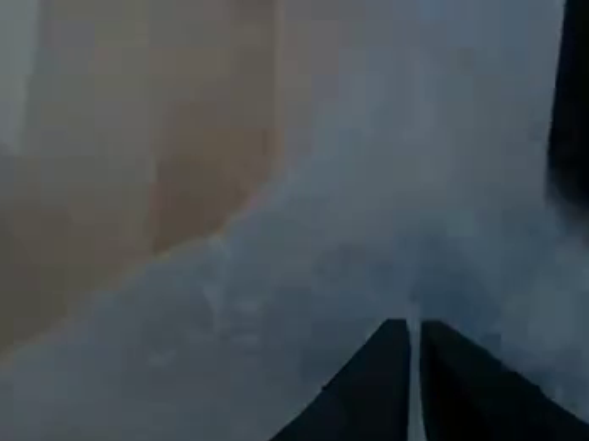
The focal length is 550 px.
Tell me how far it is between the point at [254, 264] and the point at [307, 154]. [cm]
approx. 5.4 centimeters
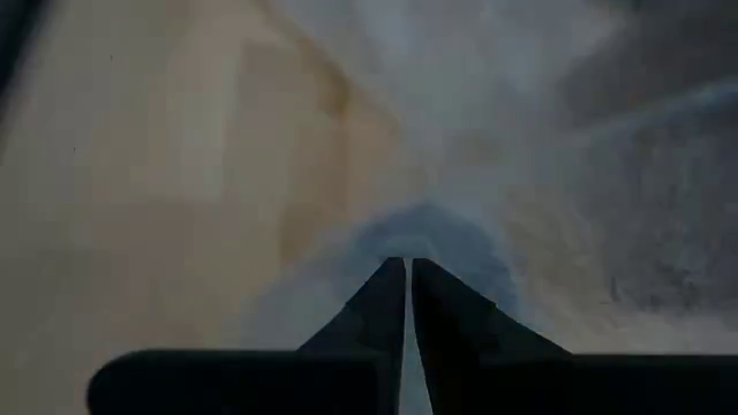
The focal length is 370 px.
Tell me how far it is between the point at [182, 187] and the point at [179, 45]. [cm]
approx. 11.1 centimeters
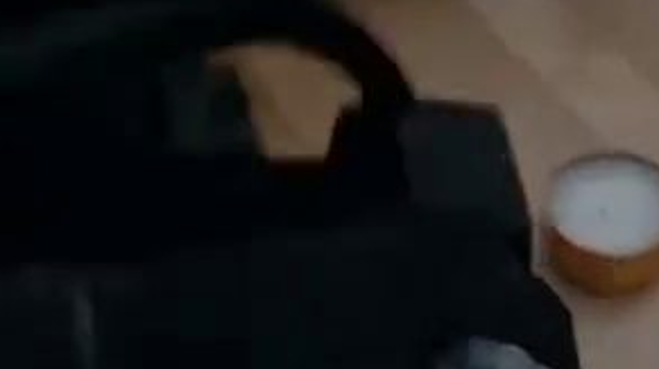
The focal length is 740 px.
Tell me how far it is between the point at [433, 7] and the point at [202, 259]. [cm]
approx. 41.9 centimeters
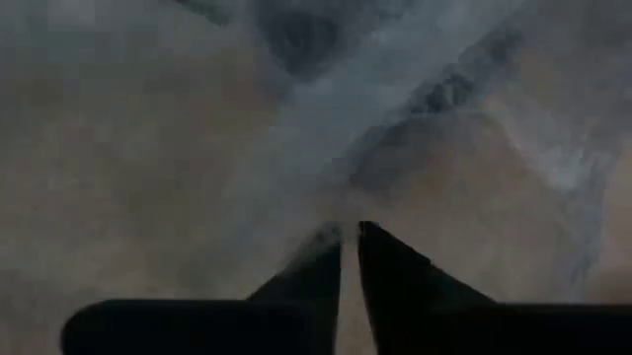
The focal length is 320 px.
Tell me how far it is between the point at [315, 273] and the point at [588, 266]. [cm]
approx. 18.3 centimeters
